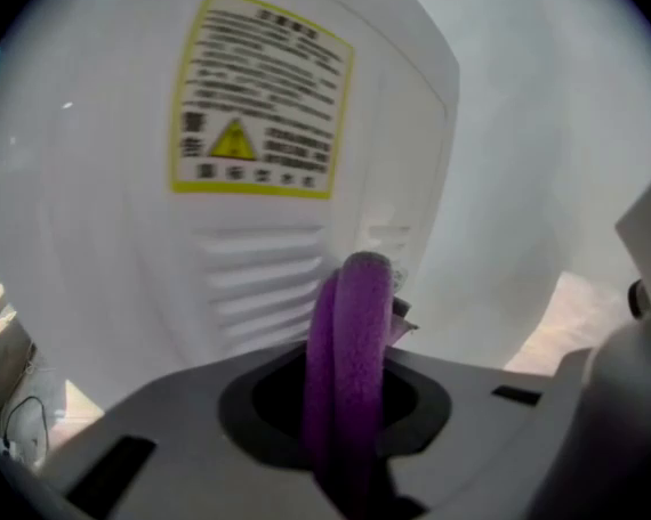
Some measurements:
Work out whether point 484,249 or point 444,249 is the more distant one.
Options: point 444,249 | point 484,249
point 444,249
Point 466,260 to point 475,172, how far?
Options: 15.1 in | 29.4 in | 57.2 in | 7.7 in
7.7 in
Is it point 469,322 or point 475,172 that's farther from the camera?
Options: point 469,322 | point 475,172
point 469,322
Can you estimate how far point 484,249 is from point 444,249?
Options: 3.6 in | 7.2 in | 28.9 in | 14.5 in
3.6 in
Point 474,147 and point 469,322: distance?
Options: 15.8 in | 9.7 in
15.8 in
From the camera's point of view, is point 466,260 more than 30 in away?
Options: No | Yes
No
